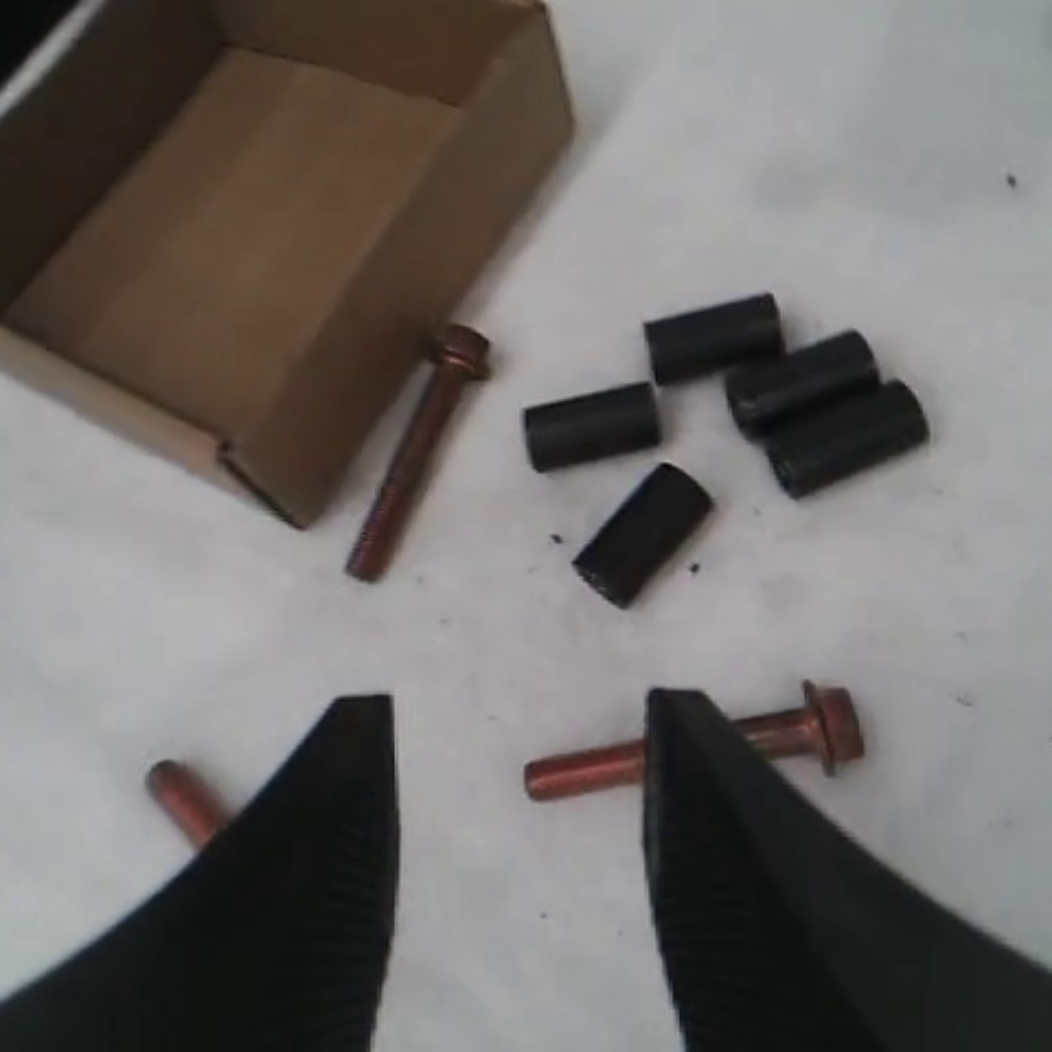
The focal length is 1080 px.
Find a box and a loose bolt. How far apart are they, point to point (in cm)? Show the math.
Box: pixel (239, 220), depth ≈ 36.8 cm
Loose bolt: pixel (599, 770), depth ≈ 25.2 cm
Gap across the image ≈ 19.2 cm
Depth gap = 36.8 − 25.2 = 11.6 cm
Total distance = √(gap across the image² + depth gap²) = √(19.2² + 11.6²) = 22.4 cm
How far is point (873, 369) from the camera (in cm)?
27.3
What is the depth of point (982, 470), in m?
0.272
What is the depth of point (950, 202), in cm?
31.1
